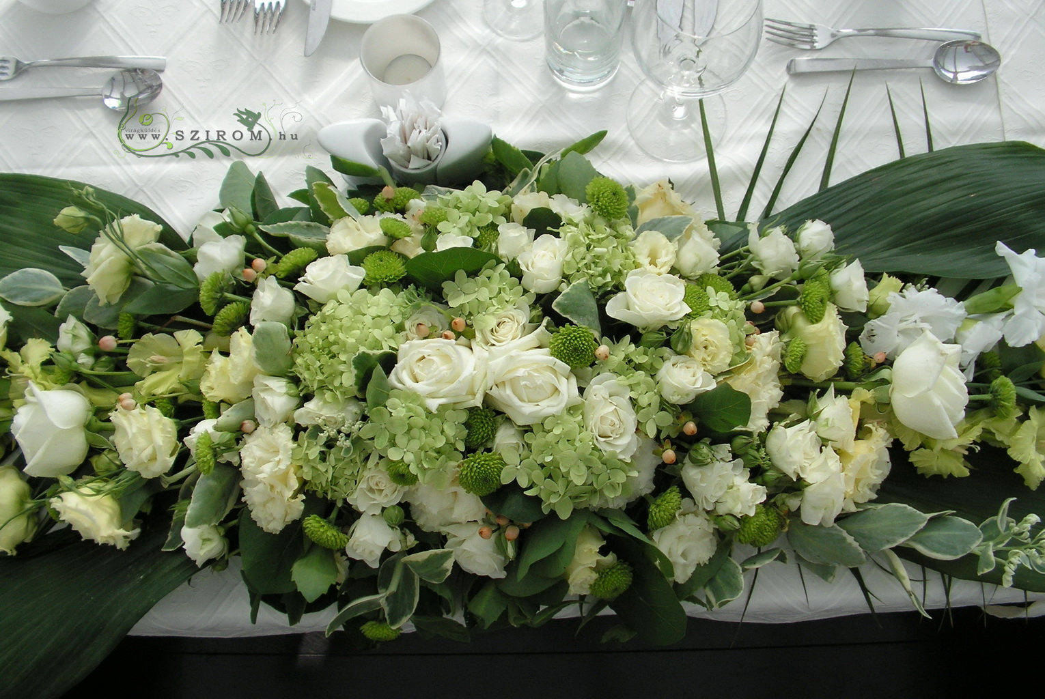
Input: From this vantage point, how far off is the silver spoon at pixel 944,62? A rough figure will do.
Output: 75cm
Input: Identify whichever of the white lisianthus flower at pixel 271,478 and the silver fork at pixel 830,33 lies farther from the camera.
Output: the silver fork
Input: is the surface at 878,265 nearer to camera compared to the green leaf at pixel 447,265
Return a boolean.
Output: false
Input: Can you tell if the surface at 875,209 is closer to the camera than the surface at 783,360? Return a boolean.
Output: false
Input: Find the depth of the surface at 106,592. A rough figure will do.
Output: 58cm
